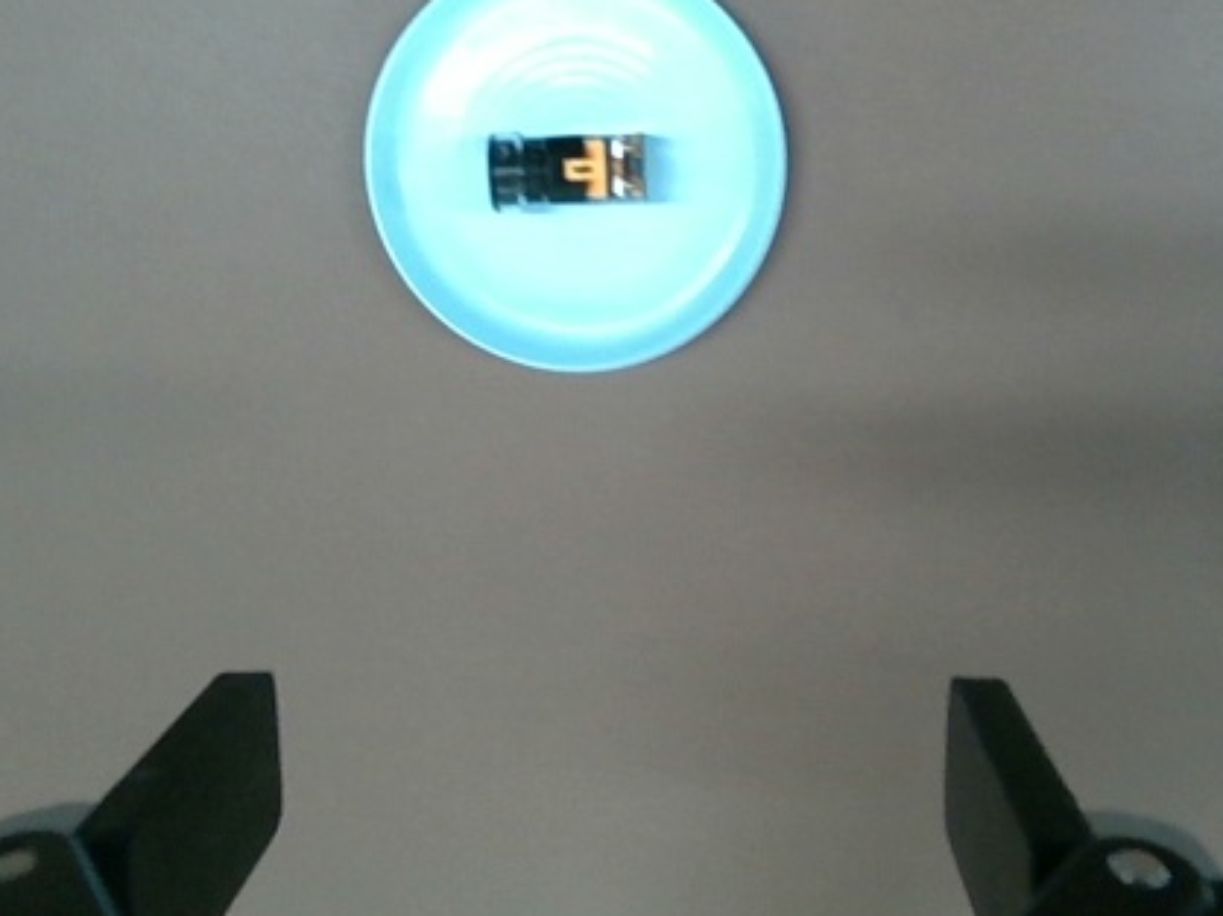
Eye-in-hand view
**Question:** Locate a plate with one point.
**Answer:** column 437, row 256

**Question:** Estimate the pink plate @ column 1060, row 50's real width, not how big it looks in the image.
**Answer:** not in frame

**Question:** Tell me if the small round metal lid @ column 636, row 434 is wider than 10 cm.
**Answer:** small round metal lid not visible

